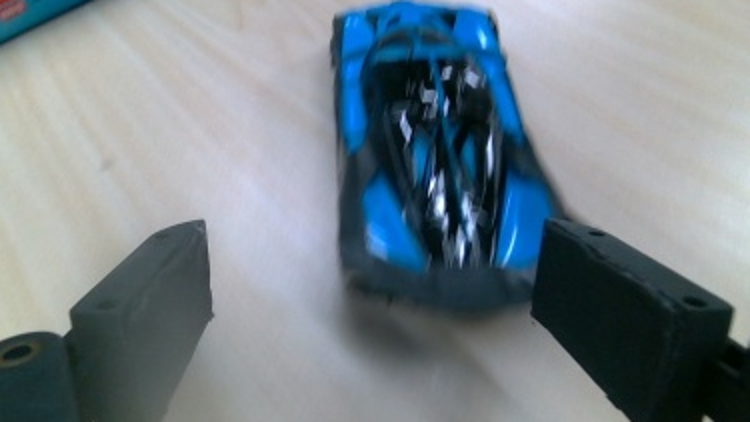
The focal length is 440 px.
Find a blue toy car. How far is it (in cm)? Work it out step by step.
Pixel: (451, 201)
Edge pixels: (338, 159), (530, 150)
Apparent size = √((530 − 338)² + (159 − 150)²) = 192 px
Real size ≈ 5.9 cm
Depth = focal length × real size / apparent size = 440 × 5.9 / 192 = 13.5 cm
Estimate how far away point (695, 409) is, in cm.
6.4
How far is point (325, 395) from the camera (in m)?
0.126
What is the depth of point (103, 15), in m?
0.223
